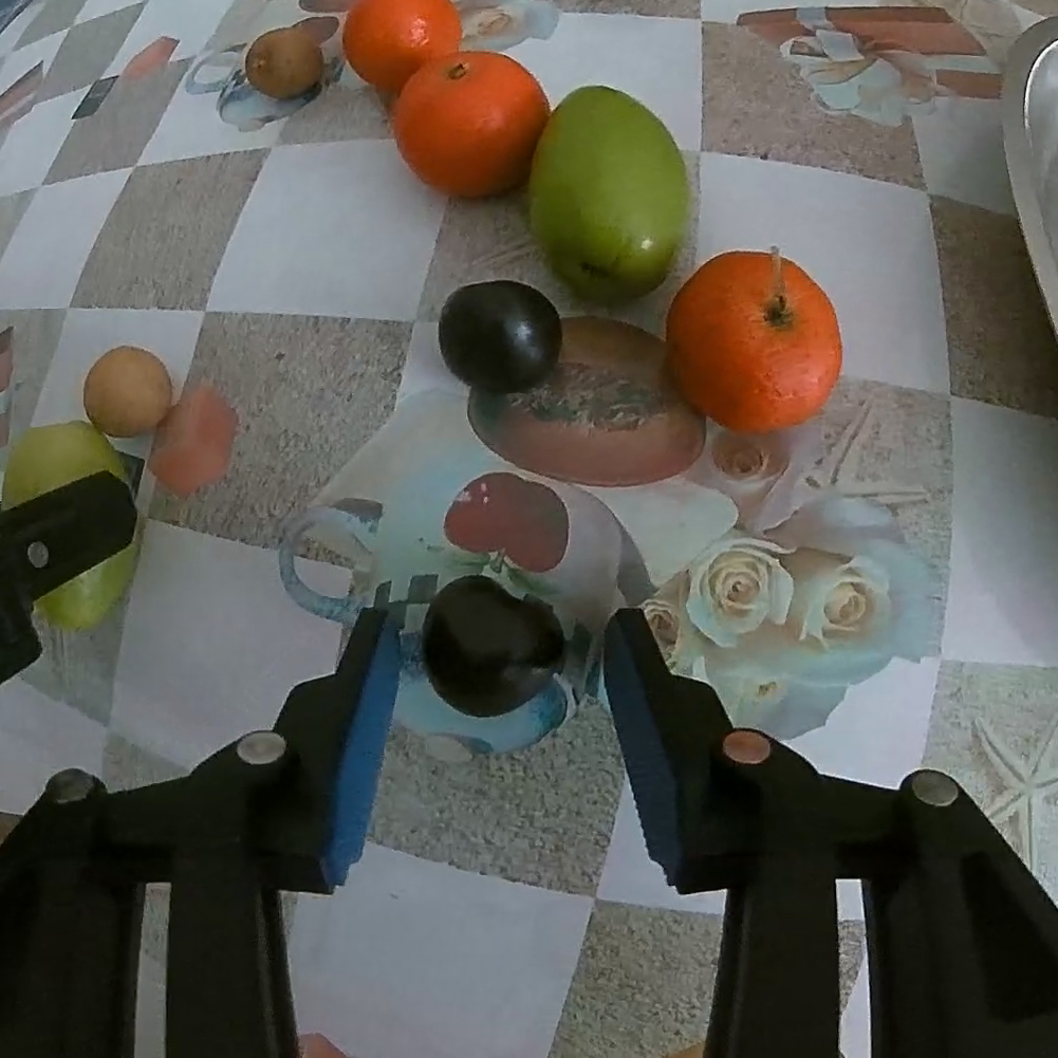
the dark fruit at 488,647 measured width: 3 cm
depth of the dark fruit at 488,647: 12 cm
